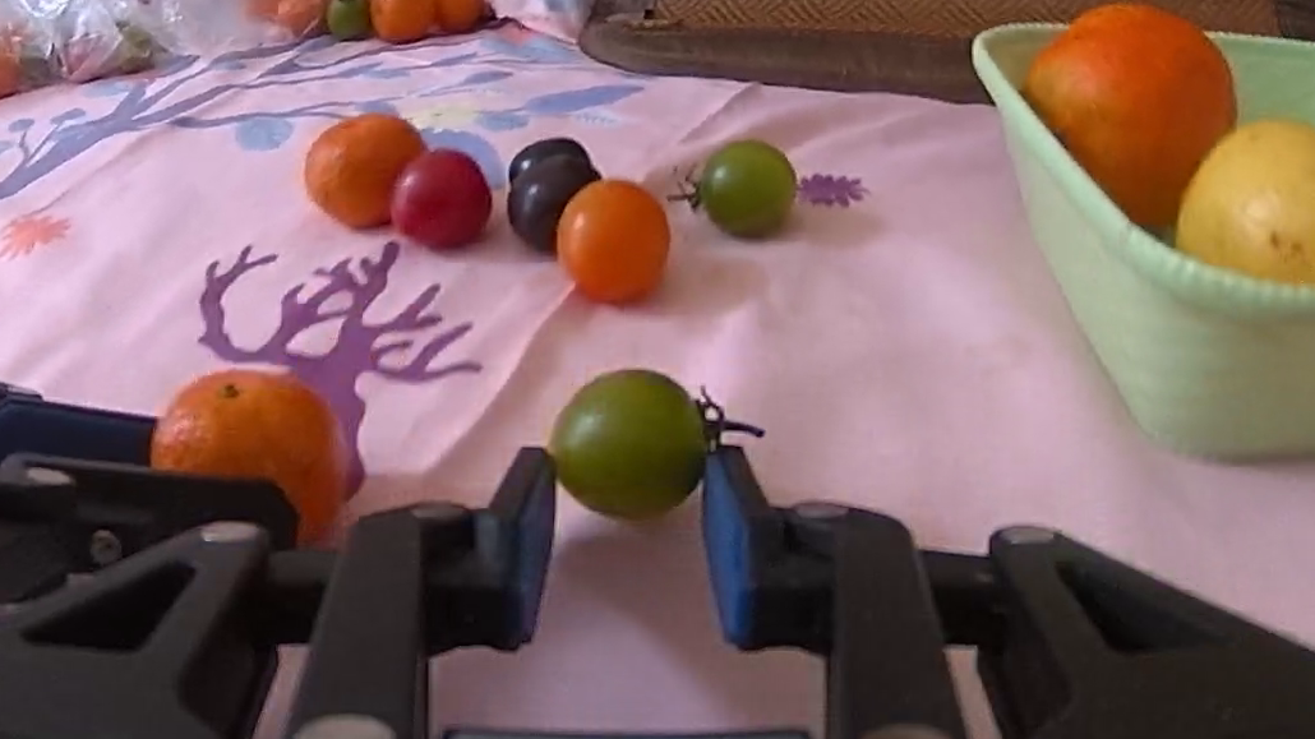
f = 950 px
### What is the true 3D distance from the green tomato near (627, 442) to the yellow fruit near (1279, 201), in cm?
Measured in 3D, the distance from the green tomato near (627, 442) to the yellow fruit near (1279, 201) is 14.4 cm.

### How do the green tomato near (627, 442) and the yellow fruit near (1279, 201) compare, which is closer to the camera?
Between the green tomato near (627, 442) and the yellow fruit near (1279, 201), the one closer to the camera is the green tomato.

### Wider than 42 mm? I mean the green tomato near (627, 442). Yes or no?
No

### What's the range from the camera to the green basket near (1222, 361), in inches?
The green basket near (1222, 361) has a depth from the camera of 6.2 in.

